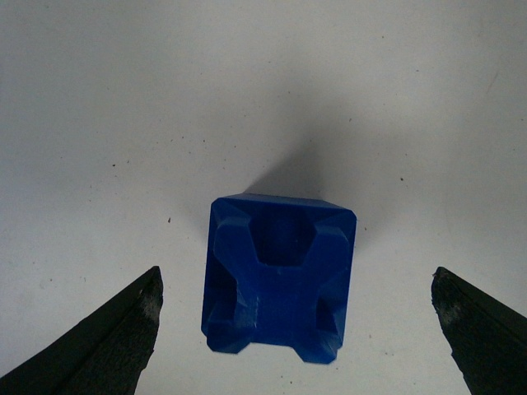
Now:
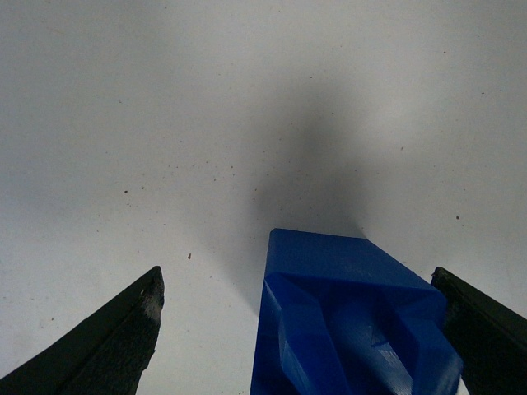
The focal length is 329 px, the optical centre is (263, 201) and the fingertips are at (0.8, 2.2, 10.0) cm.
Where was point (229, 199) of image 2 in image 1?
[202, 169]
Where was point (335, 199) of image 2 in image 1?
[294, 166]
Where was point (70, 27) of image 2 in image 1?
[66, 27]
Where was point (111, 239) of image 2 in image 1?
[101, 207]
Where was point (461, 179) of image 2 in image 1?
[403, 145]
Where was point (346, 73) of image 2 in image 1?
[299, 57]
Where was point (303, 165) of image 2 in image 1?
[265, 137]
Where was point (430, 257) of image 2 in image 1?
[379, 215]
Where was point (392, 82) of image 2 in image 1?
[339, 64]
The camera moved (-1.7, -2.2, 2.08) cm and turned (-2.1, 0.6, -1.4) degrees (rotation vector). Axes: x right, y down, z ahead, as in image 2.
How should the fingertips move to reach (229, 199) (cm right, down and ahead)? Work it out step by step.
In image 1: (202, 169)
Lens distortion: small
Corrected for the turn = (202, 169) rotated by (2.1, -0.6, 1.4) degrees = (199, 155)
Parallax in y = 155 - 199 = -44 px
Pixels from centre = 155 - 201 = -46 px
Depth = (focal length * move down - pixels from centre * move ahead) / parallax = (329 * (-2.2) - (-46) * 2.08) / (-44) = (-723.8 - (-95.68)) / (-44) = -628.12 / (-44) = 14.3 cm
Right of the camera = (x - centre x) * depth / focal length = (229 - 263) * 14.3 / 329 = -1.5 cm
Down from the camera = (y - centre y) * depth / focal length = (199 - 201) * 14.3 / 329 = -0.1 cm
From the fingertips = (right, down, depth) - fingertips = (-1.5, -0.1, 14.3) - (0.8, 2.2, 10.0) = (-2.3, -2.3, 4.3) cm
Between the fingers? no
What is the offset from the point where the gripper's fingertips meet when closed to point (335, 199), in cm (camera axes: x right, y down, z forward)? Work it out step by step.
In image 1: (294, 166)
Lens distortion: small
Corrected for the turn = (294, 166) rotated by (2.1, -0.6, 1.4) degrees = (292, 155)
Parallax in y = 155 - 199 = -44 px
Pixels from centre = 155 - 201 = -46 px
Depth = (focal length * move down - pixels from centre * move ahead) / parallax = (329 * (-2.2) - (-46) * 2.08) / (-44) = (-723.8 - (-95.68)) / (-44) = -628.12 / (-44) = 14.3 cm
Right of the camera = (x - centre x) * depth / focal length = (335 - 263) * 14.3 / 329 = 3.1 cm
Down from the camera = (y - centre y) * depth / focal length = (199 - 201) * 14.3 / 329 = -0.1 cm
From the fingertips = (right, down, depth) - fingertips = (3.1, -0.1, 14.3) - (0.8, 2.2, 10.0) = (2.3, -2.3, 4.3) cm
Between the fingers? no
